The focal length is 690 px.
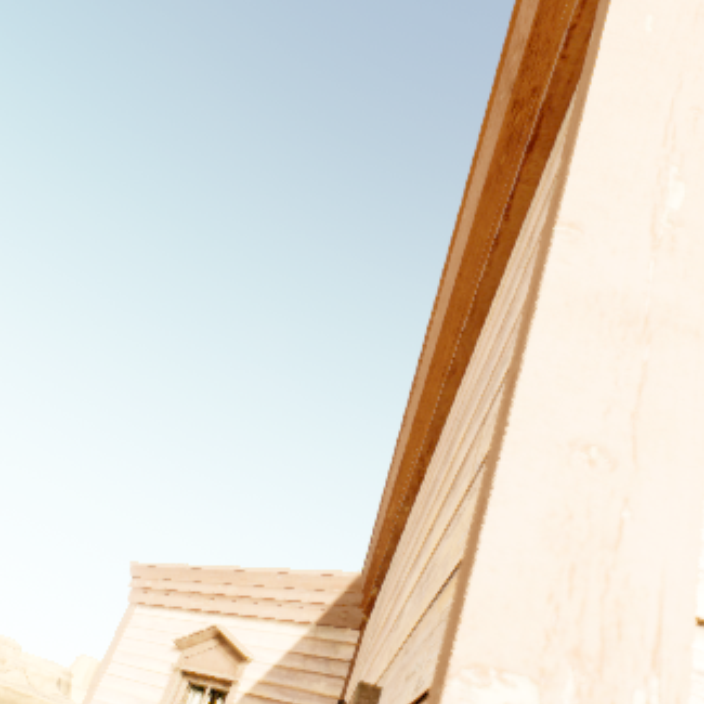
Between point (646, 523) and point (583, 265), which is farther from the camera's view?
point (583, 265)

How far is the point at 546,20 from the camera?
162 centimetres

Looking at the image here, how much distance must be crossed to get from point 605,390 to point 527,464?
0.11 meters

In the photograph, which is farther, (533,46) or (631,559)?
(533,46)

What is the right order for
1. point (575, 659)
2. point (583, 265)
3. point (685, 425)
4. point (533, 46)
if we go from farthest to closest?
point (533, 46), point (583, 265), point (685, 425), point (575, 659)

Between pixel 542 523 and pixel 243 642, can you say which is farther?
pixel 243 642

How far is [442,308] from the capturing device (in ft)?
9.32

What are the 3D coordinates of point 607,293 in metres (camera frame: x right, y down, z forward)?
(0.26, -0.06, 0.70)

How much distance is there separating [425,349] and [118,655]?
25.3 feet

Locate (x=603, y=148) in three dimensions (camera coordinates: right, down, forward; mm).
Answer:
(297, -236, 819)

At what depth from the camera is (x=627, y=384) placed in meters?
0.64

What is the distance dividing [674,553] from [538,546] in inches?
4.6

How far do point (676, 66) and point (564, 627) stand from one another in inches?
29.7

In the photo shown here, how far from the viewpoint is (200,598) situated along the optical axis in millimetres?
8412

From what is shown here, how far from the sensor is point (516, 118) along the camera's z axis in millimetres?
1838

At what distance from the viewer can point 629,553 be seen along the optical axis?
1.81 ft

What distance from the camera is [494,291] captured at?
2102 mm

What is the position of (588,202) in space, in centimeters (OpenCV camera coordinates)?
(26, -16, 77)

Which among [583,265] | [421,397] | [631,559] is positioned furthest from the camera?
[421,397]

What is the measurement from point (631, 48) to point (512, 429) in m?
0.61

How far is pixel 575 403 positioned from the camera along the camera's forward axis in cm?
63

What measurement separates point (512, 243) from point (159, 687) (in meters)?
7.87

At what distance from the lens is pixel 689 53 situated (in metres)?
0.93
